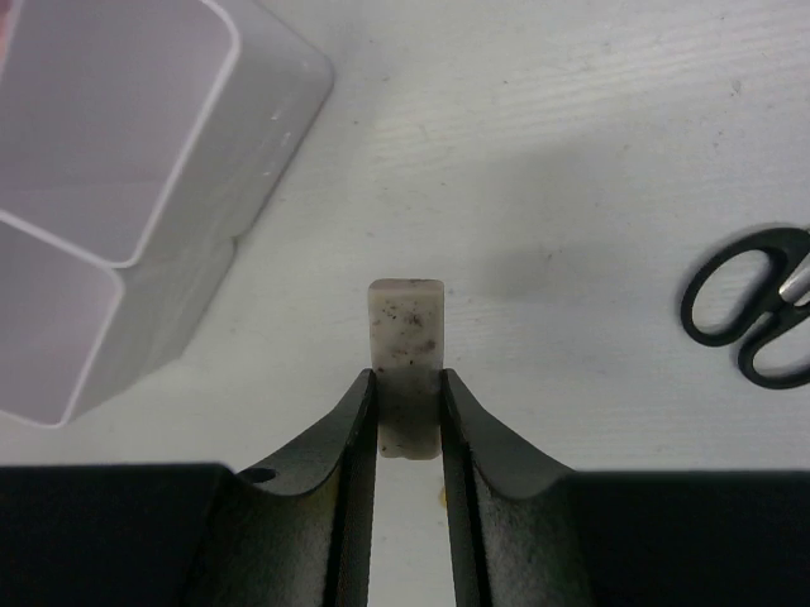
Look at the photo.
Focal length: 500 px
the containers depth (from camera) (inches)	9
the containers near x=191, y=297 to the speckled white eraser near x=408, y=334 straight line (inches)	6
